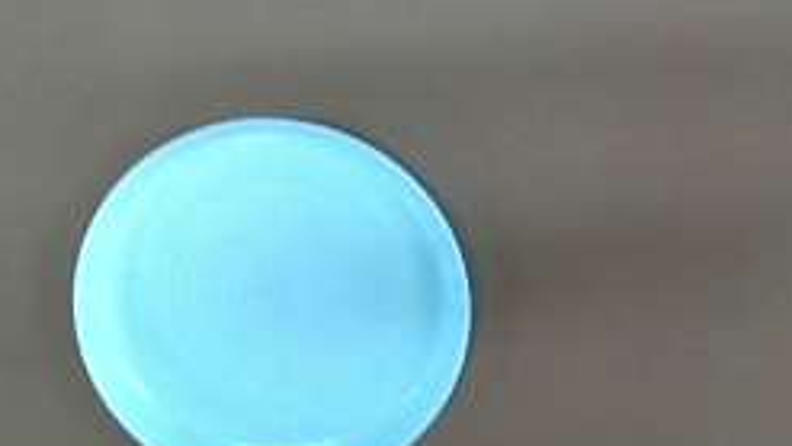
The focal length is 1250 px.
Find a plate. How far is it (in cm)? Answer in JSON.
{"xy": [270, 306], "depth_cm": 59.1}
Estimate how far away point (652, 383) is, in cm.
60.1
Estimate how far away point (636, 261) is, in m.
0.59
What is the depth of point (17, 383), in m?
0.60
